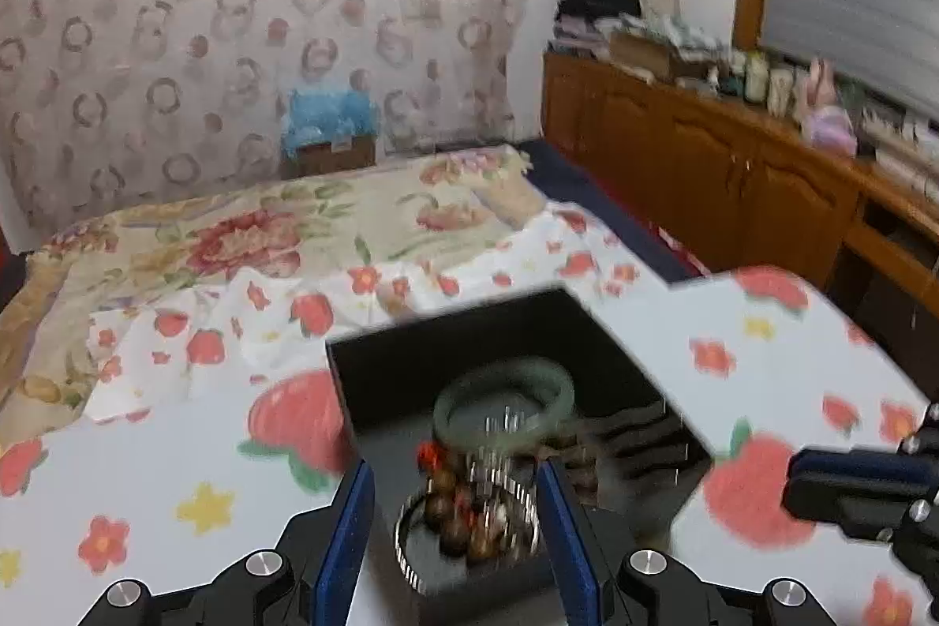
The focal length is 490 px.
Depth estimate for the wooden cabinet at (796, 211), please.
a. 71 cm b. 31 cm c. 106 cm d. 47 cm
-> c. 106 cm
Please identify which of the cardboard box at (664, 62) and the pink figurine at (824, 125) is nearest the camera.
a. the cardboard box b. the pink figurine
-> b. the pink figurine
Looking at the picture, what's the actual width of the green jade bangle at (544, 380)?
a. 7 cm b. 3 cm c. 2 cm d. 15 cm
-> a. 7 cm
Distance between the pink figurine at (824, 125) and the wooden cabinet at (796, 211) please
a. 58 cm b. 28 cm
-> b. 28 cm
